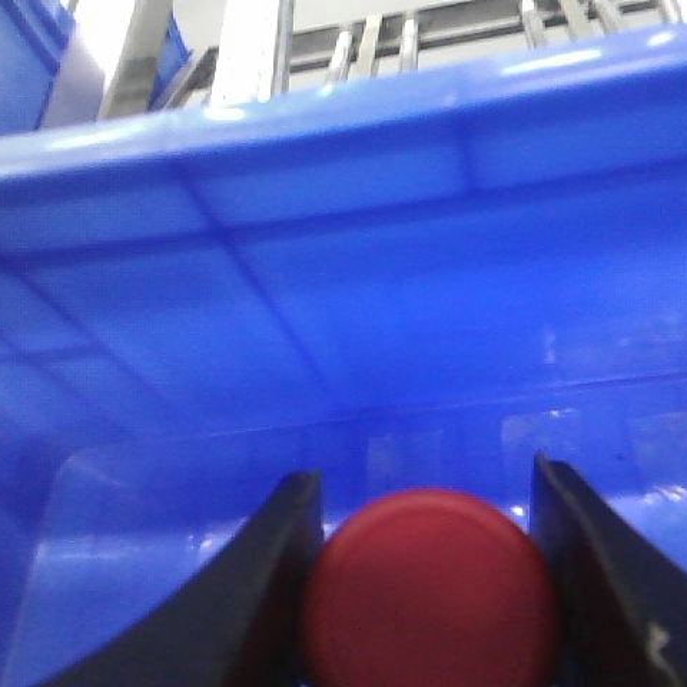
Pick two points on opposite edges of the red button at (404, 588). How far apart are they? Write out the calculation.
True size: about 3.2 cm
Edges: (308, 588), (553, 588)
Size in the image = 553 - 308 = 245 px
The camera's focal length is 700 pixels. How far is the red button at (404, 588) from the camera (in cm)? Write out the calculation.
Depth = focal length * true size / size in the image = 700 * 3.2 / 245 = 9.1 cm
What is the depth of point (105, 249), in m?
0.187
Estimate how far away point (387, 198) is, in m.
0.175
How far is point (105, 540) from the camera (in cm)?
28.2
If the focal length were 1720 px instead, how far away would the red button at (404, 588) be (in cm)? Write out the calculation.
Depth = focal length * true size / size in the image = 1720 * 3.2 / 245 = 22.5 cm
